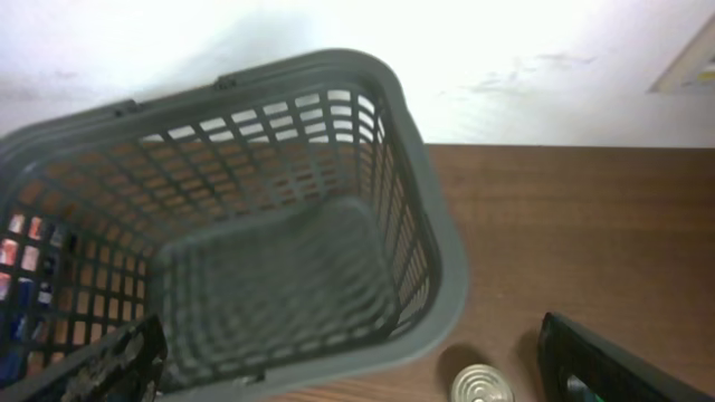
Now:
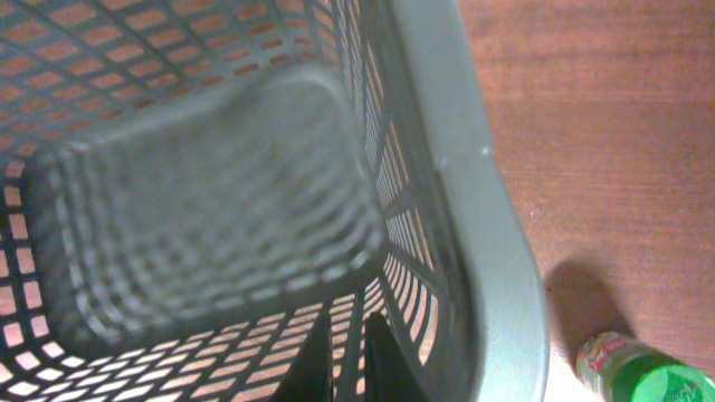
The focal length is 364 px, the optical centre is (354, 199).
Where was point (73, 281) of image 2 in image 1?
[164, 334]
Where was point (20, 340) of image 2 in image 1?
hidden
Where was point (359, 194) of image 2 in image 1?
[379, 277]
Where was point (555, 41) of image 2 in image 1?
[503, 190]
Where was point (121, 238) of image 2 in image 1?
[206, 303]
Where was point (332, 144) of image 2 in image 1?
[362, 244]
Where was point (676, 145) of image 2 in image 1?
[589, 254]
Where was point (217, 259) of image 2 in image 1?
[275, 320]
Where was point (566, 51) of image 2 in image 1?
[511, 196]
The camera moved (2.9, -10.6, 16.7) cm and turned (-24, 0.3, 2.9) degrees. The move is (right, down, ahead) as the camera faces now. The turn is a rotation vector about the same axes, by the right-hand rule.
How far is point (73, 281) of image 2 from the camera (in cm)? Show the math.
Match in image 1: (164, 334)
Lens distortion: small
Without the rotation = (164, 334) rotated by (24, -0.3, -2.9) degrees = (177, 185)
Parallax in x = 177 - 73 = 104 px
Pixels from centre = 177 - 354 = -177 px
Depth = (focal length * move right - pixels from centre * move ahead) / parallax = (364 * 2.9 - (-177) * 16.7) / 104 = (1055.6 - (-2955.9)) / 104 = 4011.5 / 104 = 38.6 cm
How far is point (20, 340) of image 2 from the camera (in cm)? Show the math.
Match in image 1: hidden, so can't triangulate
Depth: about 33.9 cm
